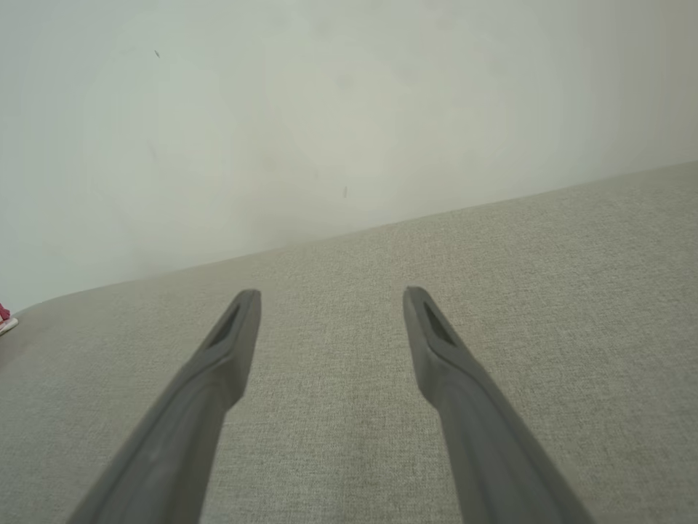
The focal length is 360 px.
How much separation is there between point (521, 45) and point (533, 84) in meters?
0.045

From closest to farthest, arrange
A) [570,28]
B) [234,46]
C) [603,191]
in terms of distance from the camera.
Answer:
[603,191] → [570,28] → [234,46]

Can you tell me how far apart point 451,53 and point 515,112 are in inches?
4.19

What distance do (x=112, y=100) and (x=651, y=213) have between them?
65.1 centimetres

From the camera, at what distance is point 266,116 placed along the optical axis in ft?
1.639

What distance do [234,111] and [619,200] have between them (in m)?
0.461

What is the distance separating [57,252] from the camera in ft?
2.206

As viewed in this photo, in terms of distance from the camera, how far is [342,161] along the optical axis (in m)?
0.515

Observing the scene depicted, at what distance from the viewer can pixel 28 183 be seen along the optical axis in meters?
0.604

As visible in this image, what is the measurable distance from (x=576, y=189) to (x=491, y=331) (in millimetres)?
213

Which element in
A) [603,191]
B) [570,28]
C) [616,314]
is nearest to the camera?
[616,314]

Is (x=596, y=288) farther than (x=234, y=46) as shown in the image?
No

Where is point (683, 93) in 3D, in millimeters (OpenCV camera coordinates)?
(394, -199, 417)

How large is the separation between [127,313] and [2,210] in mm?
514

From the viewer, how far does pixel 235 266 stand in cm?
40.4

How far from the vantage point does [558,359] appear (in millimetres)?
179

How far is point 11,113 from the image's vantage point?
547 mm

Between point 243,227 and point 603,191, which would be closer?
point 603,191

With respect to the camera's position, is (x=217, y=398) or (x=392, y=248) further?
(x=392, y=248)

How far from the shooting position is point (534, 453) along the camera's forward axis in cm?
5.9

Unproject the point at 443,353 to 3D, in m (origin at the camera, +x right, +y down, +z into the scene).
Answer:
(0.023, 0.022, 0.084)

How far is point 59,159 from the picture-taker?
1.883ft

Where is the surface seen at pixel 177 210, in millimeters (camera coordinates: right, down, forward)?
(-284, -84, 590)
